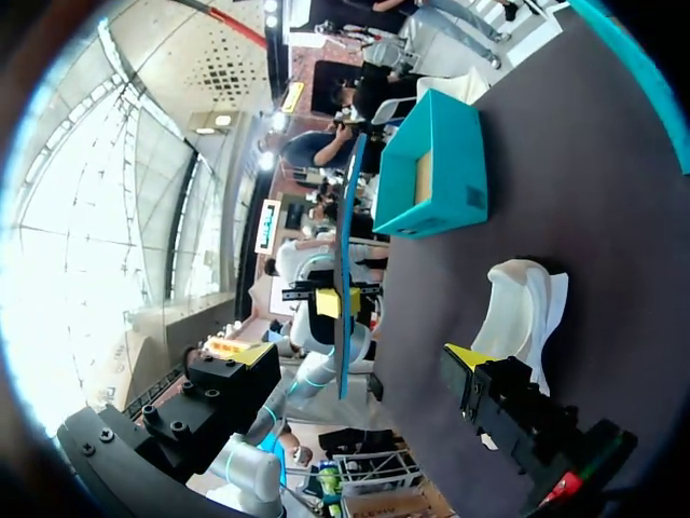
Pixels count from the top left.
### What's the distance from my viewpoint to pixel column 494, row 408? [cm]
5.5 cm

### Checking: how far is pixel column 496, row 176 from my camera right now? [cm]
37.4 cm

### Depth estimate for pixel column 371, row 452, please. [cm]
169.6 cm

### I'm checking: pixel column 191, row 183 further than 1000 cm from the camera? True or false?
False

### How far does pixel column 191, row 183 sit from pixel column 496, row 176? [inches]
257.5 in

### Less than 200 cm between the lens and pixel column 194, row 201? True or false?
False

